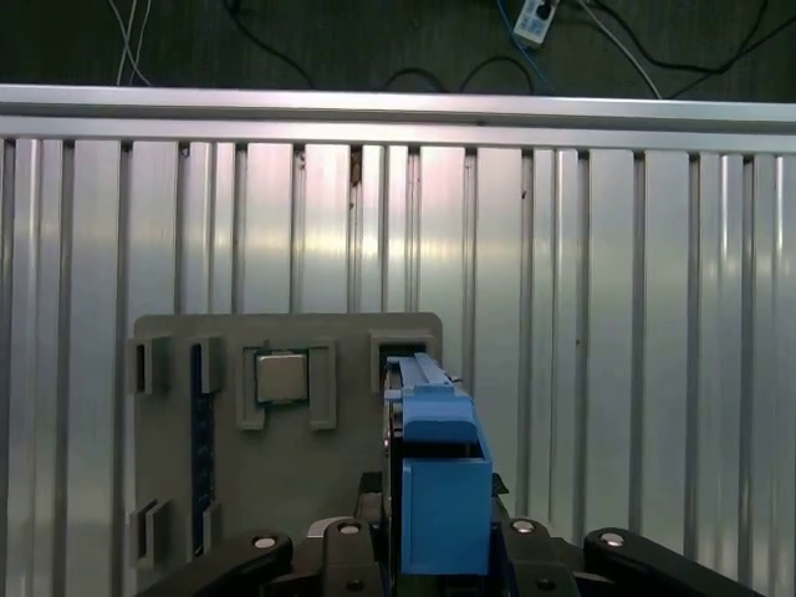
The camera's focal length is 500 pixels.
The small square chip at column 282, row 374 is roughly 3.2 cm across.
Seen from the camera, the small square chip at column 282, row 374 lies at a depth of 32.4 cm.
